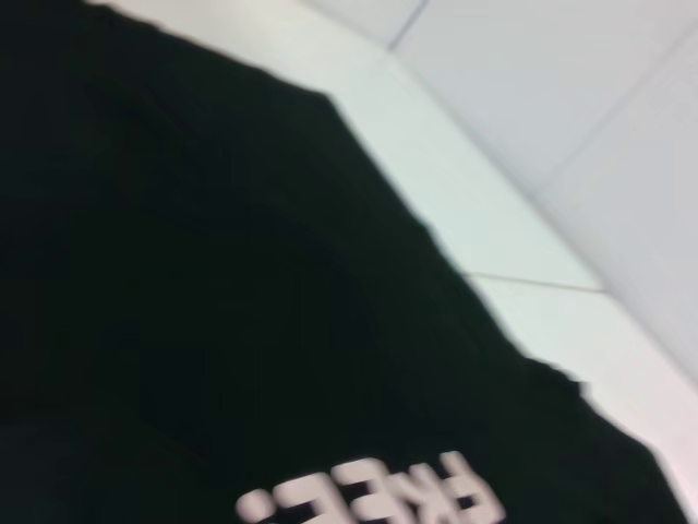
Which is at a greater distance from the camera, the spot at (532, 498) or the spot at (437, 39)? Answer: The spot at (437, 39).
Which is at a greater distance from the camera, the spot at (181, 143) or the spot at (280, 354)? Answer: The spot at (181, 143).
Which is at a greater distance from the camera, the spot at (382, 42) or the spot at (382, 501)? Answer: The spot at (382, 42).
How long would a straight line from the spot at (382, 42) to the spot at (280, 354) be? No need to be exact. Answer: 829 millimetres.
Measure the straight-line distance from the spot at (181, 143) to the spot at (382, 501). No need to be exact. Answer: 297 millimetres.
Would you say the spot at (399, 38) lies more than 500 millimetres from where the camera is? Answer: Yes.
